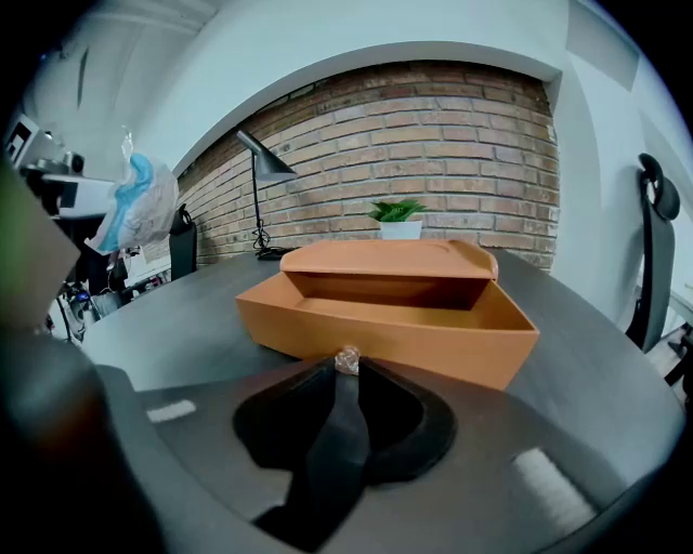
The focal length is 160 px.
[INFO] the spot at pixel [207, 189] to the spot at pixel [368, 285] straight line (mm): 1241
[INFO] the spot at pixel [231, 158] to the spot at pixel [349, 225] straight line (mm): 778
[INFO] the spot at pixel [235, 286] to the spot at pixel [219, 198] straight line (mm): 808
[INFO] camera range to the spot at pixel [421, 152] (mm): 436
